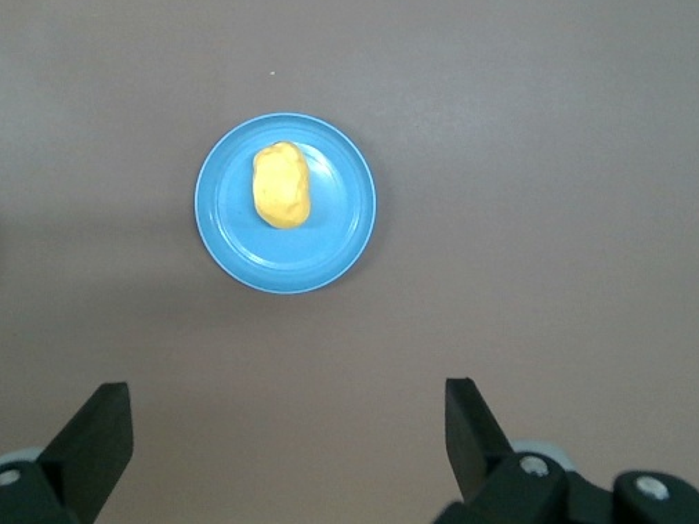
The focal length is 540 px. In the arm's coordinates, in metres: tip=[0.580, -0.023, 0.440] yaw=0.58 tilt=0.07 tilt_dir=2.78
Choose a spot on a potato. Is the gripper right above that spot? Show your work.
Potato: pixel (281, 185)
Spot straight below the gripper: (327, 225)
Gap right in the image ~ -0.046 m
Gap up in the image ~ 0.046 m
Image right, in the arm's axes = (cos(yaw), sin(yaw)) = (cos(0.58), sin(0.58)) = (0.836, 0.548)
Image up, in the arm's axes = (-sin(yaw), cos(yaw)) = (-0.548, 0.836)
Move = gap right * image right + gap up * image up = -0.046 * (0.836, 0.548) + 0.046 * (-0.548, 0.836) = (-0.064, 0.013) m
New position = tip + move = (0.580, -0.023) + (-0.064, 0.013) = (0.516, -0.010) m
Distance to move = sqrt((-0.064)**2 + 0.013**2) = 0.065 m
Lined up (within 0.02 m)? 0.065 >= 0.02, so no
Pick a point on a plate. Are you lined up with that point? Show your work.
Plate: pixel (341, 227)
Spot straight below the gripper: (327, 225)
Gap right in the image ~ 0.016 m
Gap up in the image ~ -0.002 m
Image right, in the arm's axes = (cos(yaw), sin(yaw)) = (cos(0.58), sin(0.58)) = (0.836, 0.548)
Image up, in the arm's axes = (-sin(yaw), cos(yaw)) = (-0.548, 0.836)
Move = gap right * image right + gap up * image up = 0.016 * (0.836, 0.548) + (-0.002) * (-0.548, 0.836) = (0.014, 0.007) m
New position = tip + move = (0.580, -0.023) + (0.014, 0.007) = (0.594, -0.016) m
Distance to move = sqrt(0.014**2 + 0.007**2) = 0.016 m
Lined up (within 0.02 m)? 0.016 < 0.02, so yes
